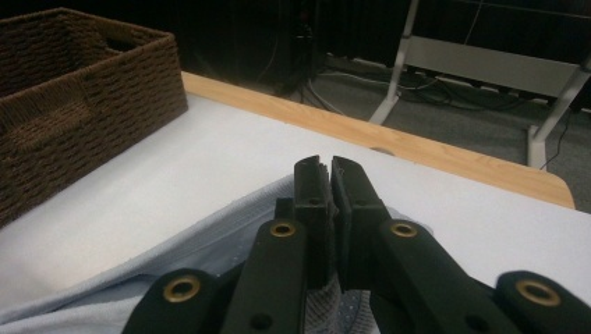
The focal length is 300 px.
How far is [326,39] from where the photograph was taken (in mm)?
2087

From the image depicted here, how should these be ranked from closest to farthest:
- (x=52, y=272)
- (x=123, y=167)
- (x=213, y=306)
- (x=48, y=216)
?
(x=213, y=306) < (x=52, y=272) < (x=48, y=216) < (x=123, y=167)

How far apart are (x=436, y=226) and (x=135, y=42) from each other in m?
0.493

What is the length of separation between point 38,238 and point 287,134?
31.6cm

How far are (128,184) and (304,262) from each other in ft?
1.210

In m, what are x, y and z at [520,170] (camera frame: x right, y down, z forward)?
(0.327, 0.006, 0.435)

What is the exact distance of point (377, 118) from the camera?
1594mm

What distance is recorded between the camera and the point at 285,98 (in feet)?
5.866

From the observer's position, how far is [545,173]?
17.00 inches

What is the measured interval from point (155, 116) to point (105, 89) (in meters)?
0.085

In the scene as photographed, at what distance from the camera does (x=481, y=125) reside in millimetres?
1625

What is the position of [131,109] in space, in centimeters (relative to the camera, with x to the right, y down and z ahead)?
(-21.6, -7.6, 40.0)

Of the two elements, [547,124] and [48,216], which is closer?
[48,216]

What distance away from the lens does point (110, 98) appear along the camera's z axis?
369mm

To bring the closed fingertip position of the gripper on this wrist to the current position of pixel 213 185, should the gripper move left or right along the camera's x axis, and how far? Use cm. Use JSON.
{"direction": "left", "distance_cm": 10.7}

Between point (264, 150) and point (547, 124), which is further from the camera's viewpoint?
point (547, 124)

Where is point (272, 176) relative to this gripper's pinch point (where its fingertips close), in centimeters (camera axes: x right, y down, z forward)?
(-3.7, 0.6, 27.3)

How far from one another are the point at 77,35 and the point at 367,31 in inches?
73.21

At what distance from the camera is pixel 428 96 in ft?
6.086

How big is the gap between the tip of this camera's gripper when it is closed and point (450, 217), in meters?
0.287

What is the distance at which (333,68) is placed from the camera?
84.39 inches

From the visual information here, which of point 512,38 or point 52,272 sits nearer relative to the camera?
point 52,272

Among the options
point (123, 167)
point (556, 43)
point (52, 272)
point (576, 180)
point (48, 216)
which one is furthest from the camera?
point (556, 43)

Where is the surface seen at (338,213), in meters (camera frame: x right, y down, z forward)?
(0.012, 0.013, 0.083)

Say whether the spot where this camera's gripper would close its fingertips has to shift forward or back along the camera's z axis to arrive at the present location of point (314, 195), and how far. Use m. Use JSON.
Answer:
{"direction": "back", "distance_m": 0.031}

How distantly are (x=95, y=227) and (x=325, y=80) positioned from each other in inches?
73.10

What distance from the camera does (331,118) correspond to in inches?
20.68
